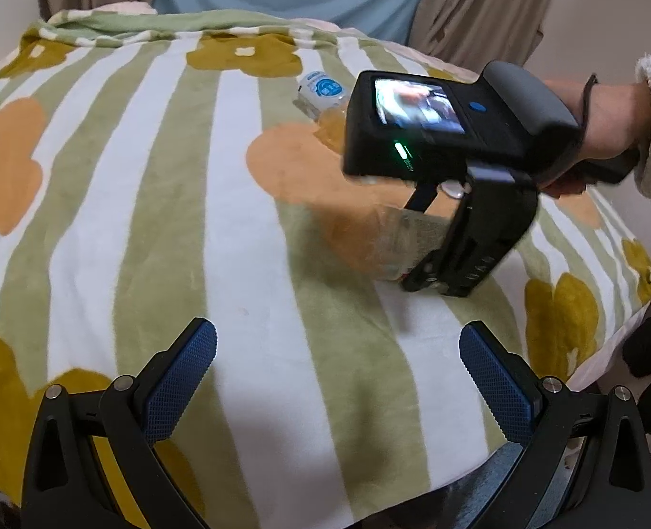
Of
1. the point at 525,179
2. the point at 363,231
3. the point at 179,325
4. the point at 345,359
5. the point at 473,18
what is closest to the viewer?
the point at 525,179

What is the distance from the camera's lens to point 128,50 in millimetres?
384

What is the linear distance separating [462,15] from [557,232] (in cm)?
100.2

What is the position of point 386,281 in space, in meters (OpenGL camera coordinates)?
(0.053, -0.015, -0.253)

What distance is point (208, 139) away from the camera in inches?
12.06

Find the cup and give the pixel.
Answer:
(394, 242)

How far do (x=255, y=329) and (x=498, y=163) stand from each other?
178mm

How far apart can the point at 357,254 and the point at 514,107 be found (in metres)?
0.179

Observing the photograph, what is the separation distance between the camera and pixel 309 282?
0.759ft

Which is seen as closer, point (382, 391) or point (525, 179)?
point (525, 179)

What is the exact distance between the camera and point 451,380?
0.689 feet

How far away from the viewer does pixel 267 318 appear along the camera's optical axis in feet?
0.668

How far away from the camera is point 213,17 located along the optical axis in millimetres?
487

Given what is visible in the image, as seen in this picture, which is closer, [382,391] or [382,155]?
[382,155]

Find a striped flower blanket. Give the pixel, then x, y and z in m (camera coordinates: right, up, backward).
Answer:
(186, 194), at (-0.132, 0.063, -0.250)

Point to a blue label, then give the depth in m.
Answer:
(325, 90), 0.352 m

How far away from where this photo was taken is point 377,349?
0.701 ft

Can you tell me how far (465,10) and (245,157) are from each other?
115.7cm

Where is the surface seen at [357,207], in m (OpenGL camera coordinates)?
(0.033, 0.058, -0.296)

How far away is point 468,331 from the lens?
10.9 centimetres
